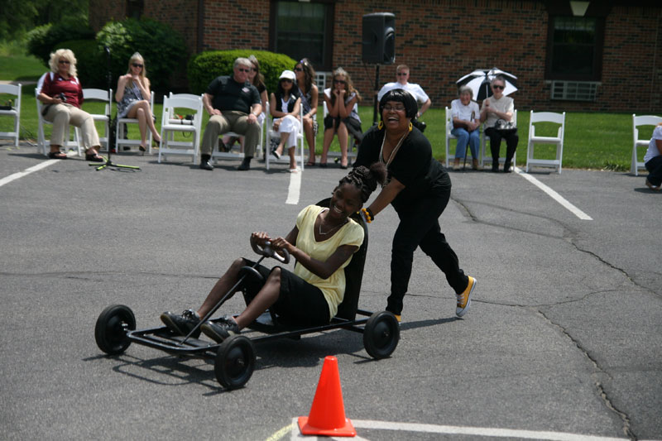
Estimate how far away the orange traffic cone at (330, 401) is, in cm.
425.4
